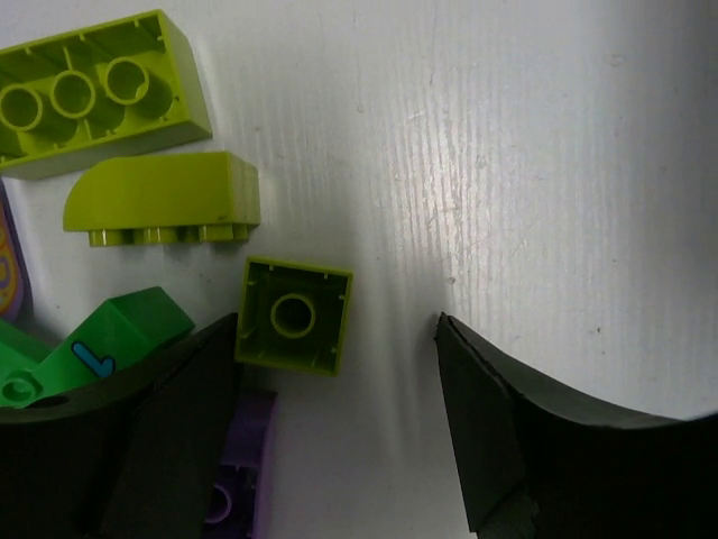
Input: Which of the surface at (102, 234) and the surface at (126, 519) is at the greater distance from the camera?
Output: surface at (102, 234)
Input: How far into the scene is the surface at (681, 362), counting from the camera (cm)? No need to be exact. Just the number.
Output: 15
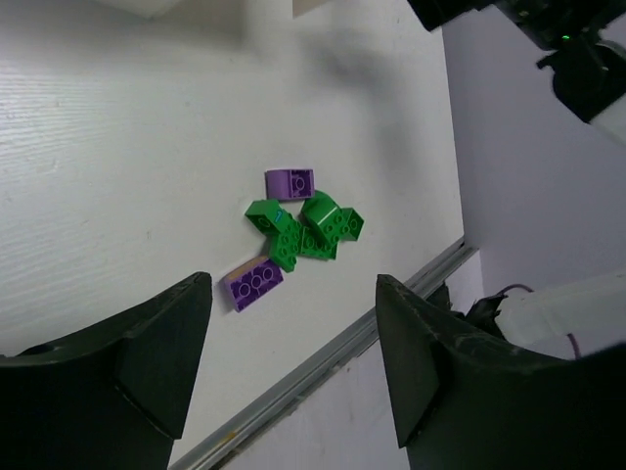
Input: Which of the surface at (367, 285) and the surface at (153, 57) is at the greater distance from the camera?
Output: surface at (367, 285)
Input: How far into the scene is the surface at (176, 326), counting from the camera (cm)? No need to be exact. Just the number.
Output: 11
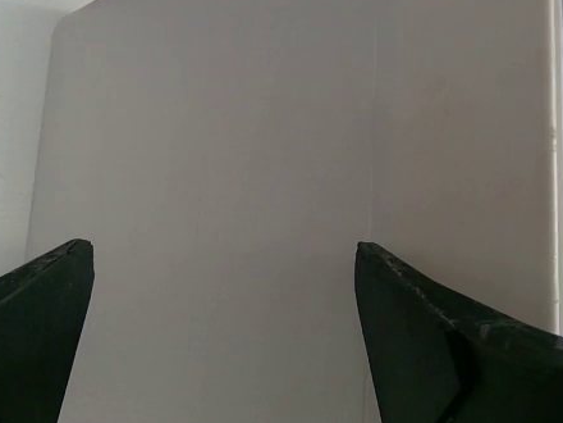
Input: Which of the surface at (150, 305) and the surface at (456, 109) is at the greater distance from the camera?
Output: surface at (150, 305)
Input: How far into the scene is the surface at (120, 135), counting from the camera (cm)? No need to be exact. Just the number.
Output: 24
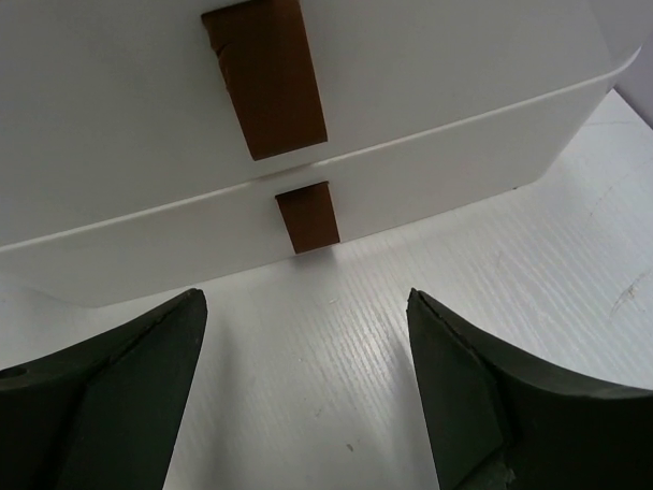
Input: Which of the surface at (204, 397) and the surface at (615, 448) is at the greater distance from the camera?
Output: surface at (204, 397)
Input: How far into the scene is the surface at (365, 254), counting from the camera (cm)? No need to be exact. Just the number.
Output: 21
